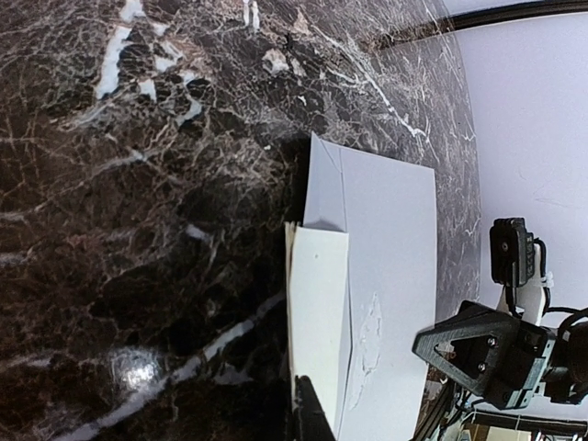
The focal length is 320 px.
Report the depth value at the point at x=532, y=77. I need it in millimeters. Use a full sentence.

The point at x=532, y=77 is at a depth of 520 mm.

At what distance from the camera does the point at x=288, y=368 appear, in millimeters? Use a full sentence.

The point at x=288, y=368 appears at a camera distance of 131 mm.

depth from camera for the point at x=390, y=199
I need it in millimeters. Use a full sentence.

From the lens, the point at x=390, y=199 is about 205 mm away.

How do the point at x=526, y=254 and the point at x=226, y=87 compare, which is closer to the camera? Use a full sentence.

Of the point at x=226, y=87 and the point at x=526, y=254, the one nearer the lens is the point at x=226, y=87.

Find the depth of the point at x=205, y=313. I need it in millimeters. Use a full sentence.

Relative to the camera, the point at x=205, y=313 sits at a depth of 100 mm.

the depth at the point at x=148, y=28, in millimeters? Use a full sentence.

The distance between the lens and the point at x=148, y=28 is 82 mm.

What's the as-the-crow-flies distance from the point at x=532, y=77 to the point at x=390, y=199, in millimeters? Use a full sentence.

The segment joining the point at x=532, y=77 and the point at x=390, y=199 has a length of 670 mm.

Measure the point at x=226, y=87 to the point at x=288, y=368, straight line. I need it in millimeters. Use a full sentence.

The real-world distance between the point at x=226, y=87 and the point at x=288, y=368 is approximately 119 mm.

